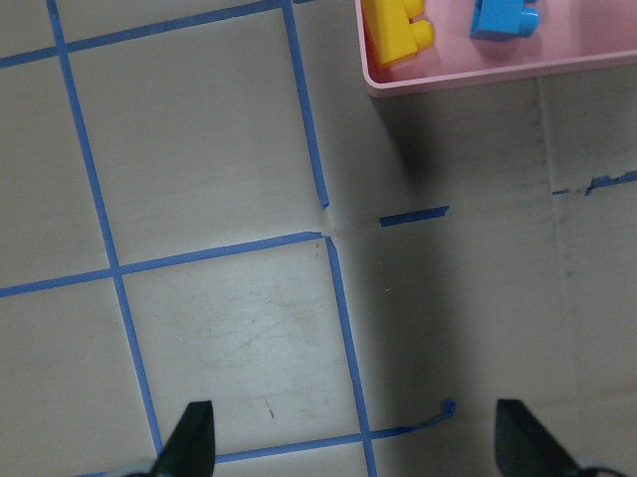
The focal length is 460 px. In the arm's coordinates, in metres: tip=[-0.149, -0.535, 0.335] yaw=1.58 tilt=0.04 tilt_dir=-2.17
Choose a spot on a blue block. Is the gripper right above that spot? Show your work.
Blue block: pixel (501, 20)
Spot straight below the gripper: (344, 264)
Offset right in the image ≈ 0.148 m
Offset up in the image ≈ 0.233 m
Image right, in the arm's axes = (cos(yaw), sin(yaw)) = (cos(1.58), sin(1.58)) = (-0.009, 1.000)
Image up, in the arm's axes = (-sin(yaw), cos(yaw)) = (-1.000, -0.009)
Move = offset right * image right + offset up * image up = 0.148 * (-0.009, 1.000) + 0.233 * (-1.000, -0.009) = (-0.234, 0.146) m
New position = tip + move = (-0.149, -0.535) + (-0.234, 0.146) = (-0.383, -0.389) m
Distance to move = sqrt((-0.234)^2 + 0.146^2) = 0.276 m
Lined up (within 0.02 m)? 0.276 >= 0.02, so no
